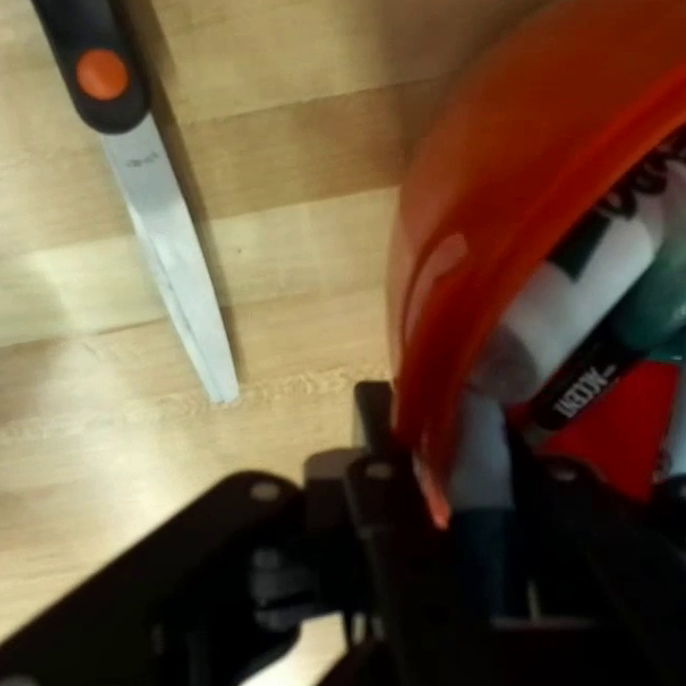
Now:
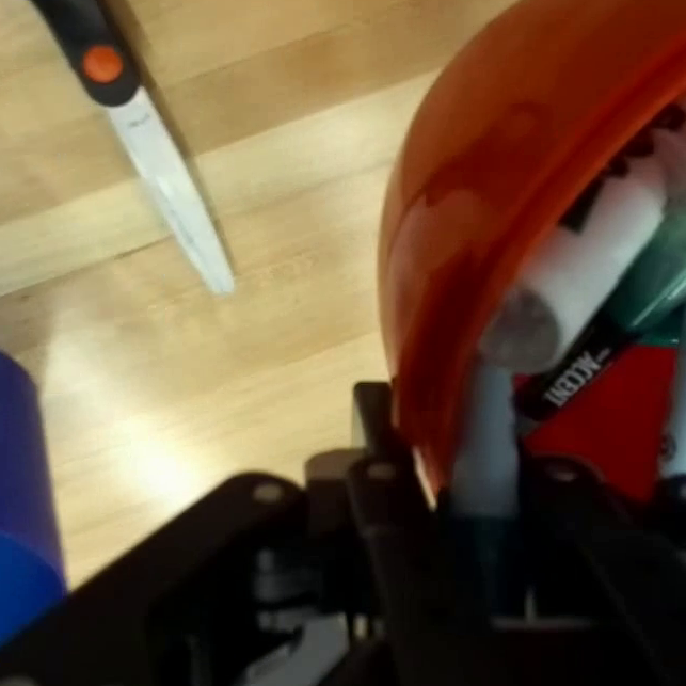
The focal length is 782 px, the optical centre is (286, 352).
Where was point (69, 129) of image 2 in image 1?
[56, 158]
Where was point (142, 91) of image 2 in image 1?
[150, 120]
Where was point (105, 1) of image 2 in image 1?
[121, 0]
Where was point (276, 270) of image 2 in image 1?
[297, 384]
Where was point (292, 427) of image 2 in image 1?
hidden
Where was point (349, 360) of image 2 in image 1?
hidden
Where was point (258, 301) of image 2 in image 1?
[268, 419]
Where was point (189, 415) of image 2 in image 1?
hidden
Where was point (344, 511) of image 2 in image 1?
on the gripper
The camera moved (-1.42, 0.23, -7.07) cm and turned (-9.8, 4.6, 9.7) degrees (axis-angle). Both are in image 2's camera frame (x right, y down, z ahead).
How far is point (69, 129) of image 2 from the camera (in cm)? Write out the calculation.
In image 1: (56, 158)
Lens distortion: small
Without the rotation = (56, 158) rotated by (9.8, -4.6, -9.7) degrees = (-73, 53)
Parallax in x = -73 - 69 = -142 px
Pixels from centre = -73 - 286 = -359 px
Depth = (focal length · move right - pixels from centre · move ahead) / parallax = (782 · (-1.42) - (-359) · (-7.07)) / (-142) = (-1110.44 - 2538.13) / (-142) = -3648.57 / (-142) = 25.7 cm
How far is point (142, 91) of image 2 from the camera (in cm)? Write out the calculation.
In image 1: (150, 120)
Lens distortion: small
Without the rotation = (150, 120) rotated by (9.8, -4.6, -9.7) degrees = (20, -6)
Parallax in x = 20 - 142 = -122 px
Pixels from centre = 20 - 286 = -266 px
Depth = (focal length · move right - pixels from centre · move ahead) / parallax = (782 · (-1.42) - (-266) · (-7.07)) / (-122) = (-1110.44 - 1880.62) / (-122) = -2991.06 / (-122) = 24.5 cm
